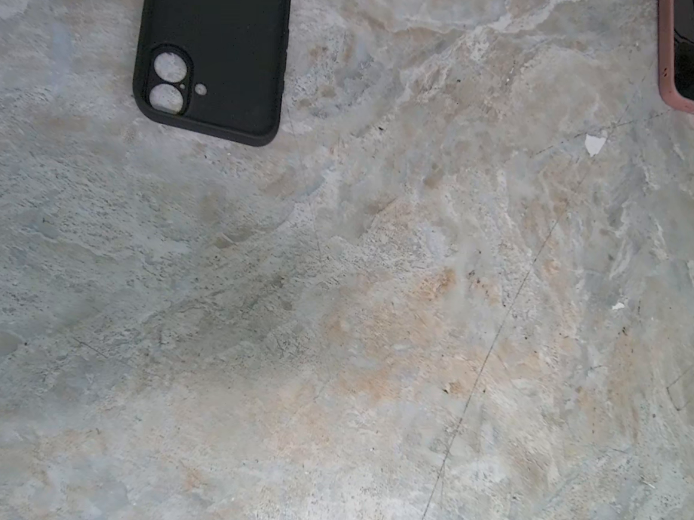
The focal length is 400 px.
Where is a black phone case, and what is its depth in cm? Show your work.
Pixel: (217, 0)
Edge pixels: (140, 34), (286, 47)
Size in pixels = √((286 − 140)² + (47 − 34)²) = 147 px
Physical size ≈ 7.7 cm
Distance from the camera = focal length × physical size / size in pixels = 400 × 7.7 / 147 = 21.0 cm
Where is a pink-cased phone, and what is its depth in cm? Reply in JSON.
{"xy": [667, 85], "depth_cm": 31.3}
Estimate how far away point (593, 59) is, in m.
0.30
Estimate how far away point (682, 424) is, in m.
0.29
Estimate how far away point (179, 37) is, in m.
0.22
